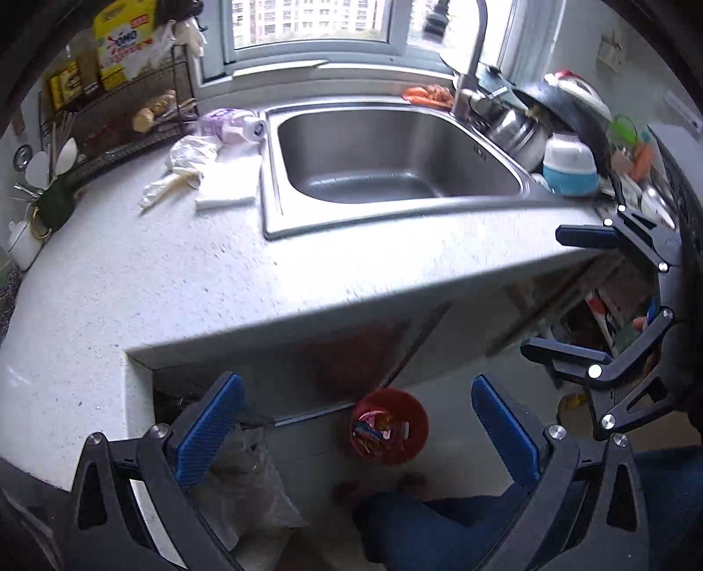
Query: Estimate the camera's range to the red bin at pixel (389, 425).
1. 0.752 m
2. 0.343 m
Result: 1
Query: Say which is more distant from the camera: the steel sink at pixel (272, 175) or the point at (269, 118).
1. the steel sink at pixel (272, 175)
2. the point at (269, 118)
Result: 2
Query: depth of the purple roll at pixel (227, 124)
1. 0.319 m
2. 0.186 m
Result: 1
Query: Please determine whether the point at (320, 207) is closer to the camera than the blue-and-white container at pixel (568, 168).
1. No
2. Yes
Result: 2
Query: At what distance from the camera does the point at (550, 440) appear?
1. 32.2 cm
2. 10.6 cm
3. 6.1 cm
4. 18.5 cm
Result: 3
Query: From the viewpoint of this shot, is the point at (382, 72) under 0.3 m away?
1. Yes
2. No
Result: 2
